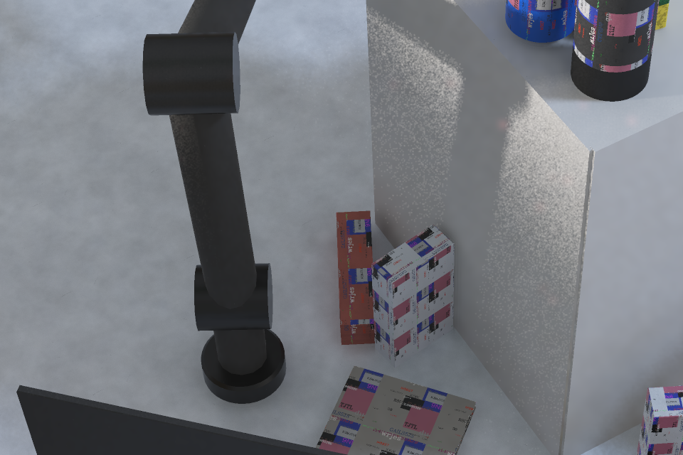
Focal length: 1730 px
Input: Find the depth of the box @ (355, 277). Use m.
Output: 2.20
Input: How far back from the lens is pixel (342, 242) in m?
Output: 2.23
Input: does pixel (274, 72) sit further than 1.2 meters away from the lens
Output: Yep.
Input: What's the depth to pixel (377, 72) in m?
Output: 2.06
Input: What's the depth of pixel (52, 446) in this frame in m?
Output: 1.66
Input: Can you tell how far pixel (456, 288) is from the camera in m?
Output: 2.12
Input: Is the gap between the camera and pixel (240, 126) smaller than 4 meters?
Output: Yep.
